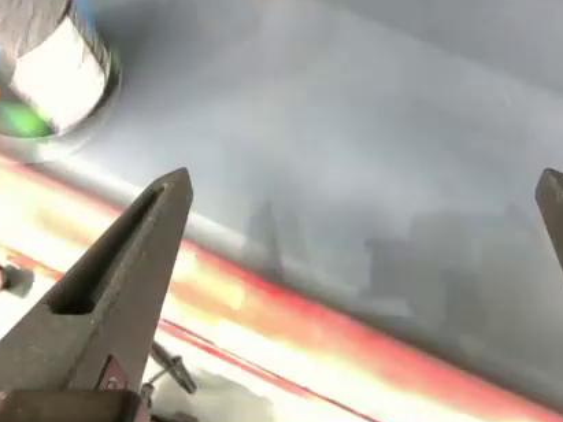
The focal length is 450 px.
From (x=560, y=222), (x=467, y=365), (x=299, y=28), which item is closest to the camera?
(x=560, y=222)

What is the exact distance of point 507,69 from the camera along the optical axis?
22.0 centimetres

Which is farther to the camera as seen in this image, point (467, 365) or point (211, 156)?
point (211, 156)

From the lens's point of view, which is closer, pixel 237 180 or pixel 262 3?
pixel 237 180

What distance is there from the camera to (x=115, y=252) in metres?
0.098

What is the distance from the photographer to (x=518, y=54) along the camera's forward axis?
0.734 ft

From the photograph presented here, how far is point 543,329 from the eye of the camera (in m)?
0.169

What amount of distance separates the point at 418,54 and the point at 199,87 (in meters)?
0.110

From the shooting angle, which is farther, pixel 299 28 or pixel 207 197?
pixel 299 28

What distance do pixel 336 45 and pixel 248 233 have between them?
0.358 ft

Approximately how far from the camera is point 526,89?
0.215 m

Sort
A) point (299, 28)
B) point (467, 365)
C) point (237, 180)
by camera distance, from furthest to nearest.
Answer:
point (299, 28), point (237, 180), point (467, 365)

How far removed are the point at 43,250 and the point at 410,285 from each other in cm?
15.2

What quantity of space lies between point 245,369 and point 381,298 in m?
0.063

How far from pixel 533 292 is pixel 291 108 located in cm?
13.1

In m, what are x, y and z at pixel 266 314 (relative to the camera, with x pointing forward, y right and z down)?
(0.178, -0.005, 0.040)

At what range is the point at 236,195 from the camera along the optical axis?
0.192m

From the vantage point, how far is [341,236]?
0.184m

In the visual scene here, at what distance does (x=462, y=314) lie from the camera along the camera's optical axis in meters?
0.171

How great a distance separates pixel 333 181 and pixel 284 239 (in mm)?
34

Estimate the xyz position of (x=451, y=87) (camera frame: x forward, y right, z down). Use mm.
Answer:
(215, 84, -61)

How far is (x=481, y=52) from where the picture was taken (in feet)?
0.734

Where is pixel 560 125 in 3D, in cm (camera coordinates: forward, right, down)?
(20.6, 13.6, -4.2)
